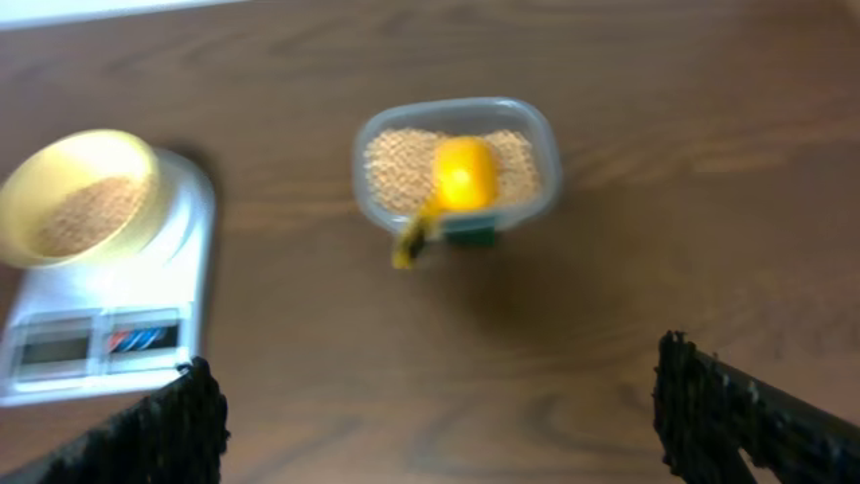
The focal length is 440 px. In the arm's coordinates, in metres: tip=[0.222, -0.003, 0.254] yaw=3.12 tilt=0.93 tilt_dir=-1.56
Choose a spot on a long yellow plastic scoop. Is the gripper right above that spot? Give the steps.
Long yellow plastic scoop: at (464, 163)
Where the gripper would land: (438, 453)
Gap right in the image ≈ 0.021 m
Gap up in the image ≈ 0.195 m
Image right, in the arm's axes = (cos(yaw), sin(yaw)) = (cos(3.12), sin(3.12)) = (-1.000, 0.022)
Image up, in the arm's axes = (-sin(yaw), cos(yaw)) = (-0.022, -1.000)
Move = gap right × image right + gap up × image up = 0.021 × (-1.000, 0.022) + 0.195 × (-0.022, -1.000) = (-0.025, -0.195) m
New position = tip + move = (0.222, -0.003) + (-0.025, -0.195) = (0.197, -0.198) m
Length of the move = √((-0.025)² + (-0.195)²) = 0.197 m
Lined up (within 0.02 m)? 0.197 ≥ 0.02, so no
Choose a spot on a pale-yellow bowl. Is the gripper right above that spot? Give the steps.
Pale-yellow bowl: at (97, 155)
Where the gripper would land: (438, 453)
Gap right in the image ≈ -0.293 m
Gap up in the image ≈ 0.225 m
Image right, in the arm's axes = (cos(yaw), sin(yaw)) = (cos(3.12), sin(3.12)) = (-1.000, 0.022)
Image up, in the arm's axes = (-sin(yaw), cos(yaw)) = (-0.022, -1.000)
Move = gap right × image right + gap up × image up = -0.293 × (-1.000, 0.022) + 0.225 × (-0.022, -1.000) = (0.288, -0.231) m
New position = tip + move = (0.222, -0.003) + (0.288, -0.231) = (0.510, -0.234) m
Length of the move = √(0.288² + (-0.231)²) = 0.369 m
Lined up (within 0.02 m)? 0.369 ≥ 0.02, so no
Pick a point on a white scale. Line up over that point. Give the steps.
White scale: at (105, 320)
Where the gripper would land: (438, 453)
Gap right in the image ≈ -0.275 m
Gap up in the image ≈ 0.095 m
Image right, in the arm's axes = (cos(yaw), sin(yaw)) = (cos(3.12), sin(3.12)) = (-1.000, 0.022)
Image up, in the arm's axes = (-sin(yaw), cos(yaw)) = (-0.022, -1.000)
Move = gap right × image right + gap up × image up = -0.275 × (-1.000, 0.022) + 0.095 × (-0.022, -1.000) = (0.273, -0.101) m
New position = tip + move = (0.222, -0.003) + (0.273, -0.101) = (0.495, -0.104) m
Length of the move = √(0.273² + (-0.101)²) = 0.291 m
Lined up before moving (within 0.02 m)? 0.291 ≥ 0.02, so no
